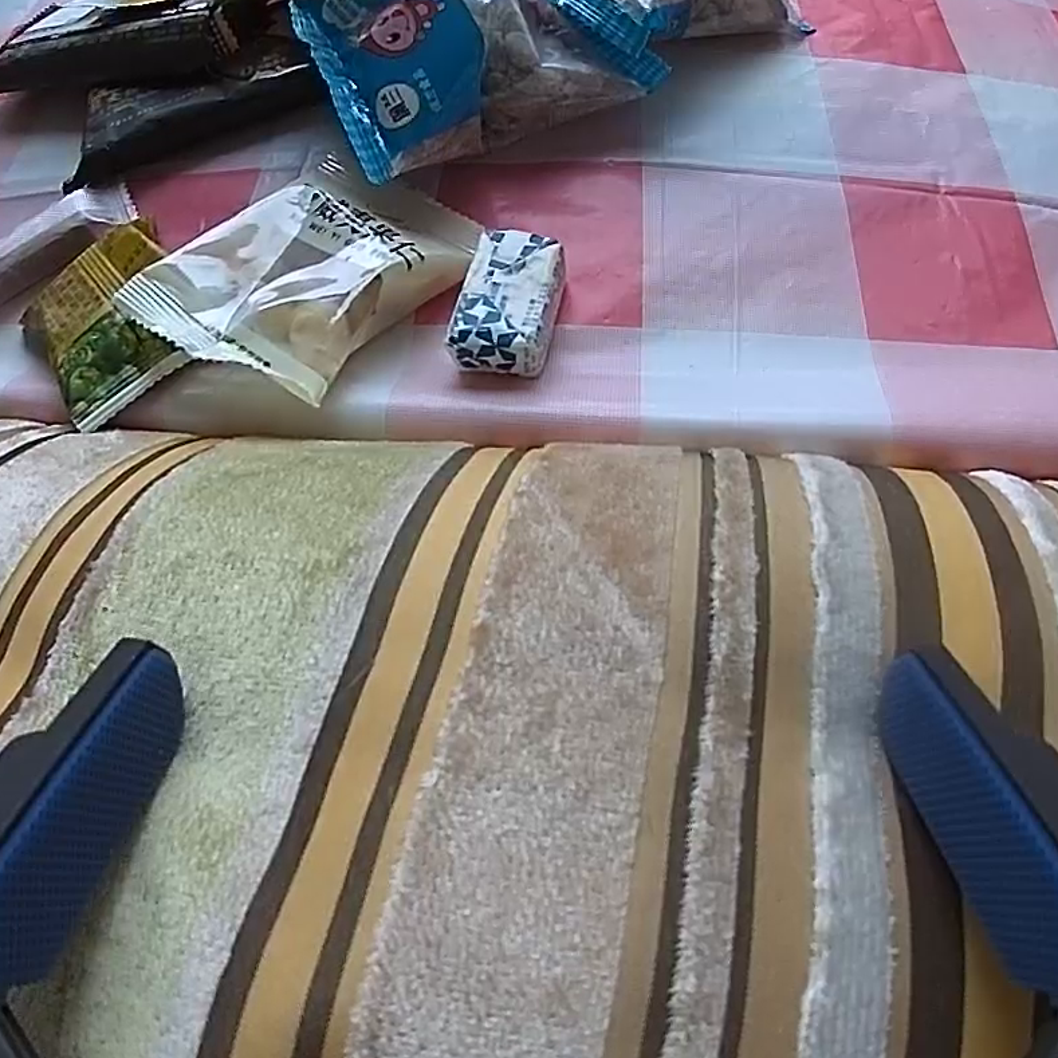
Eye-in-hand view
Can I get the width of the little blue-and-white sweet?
~23 millimetres

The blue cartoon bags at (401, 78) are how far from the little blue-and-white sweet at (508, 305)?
~68 millimetres

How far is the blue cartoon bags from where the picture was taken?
~195 millimetres

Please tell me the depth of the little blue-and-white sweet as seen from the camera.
~183 millimetres

